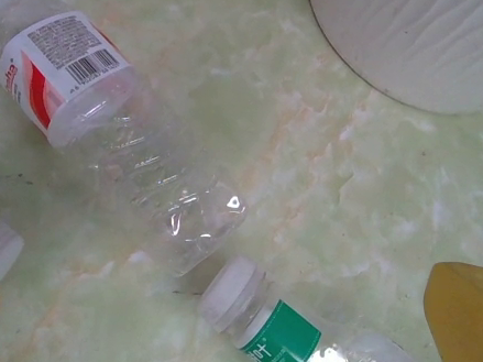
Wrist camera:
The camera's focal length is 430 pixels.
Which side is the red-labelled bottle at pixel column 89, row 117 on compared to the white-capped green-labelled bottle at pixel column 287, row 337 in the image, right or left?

left

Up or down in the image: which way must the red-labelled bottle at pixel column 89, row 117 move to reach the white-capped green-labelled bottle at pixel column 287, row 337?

down

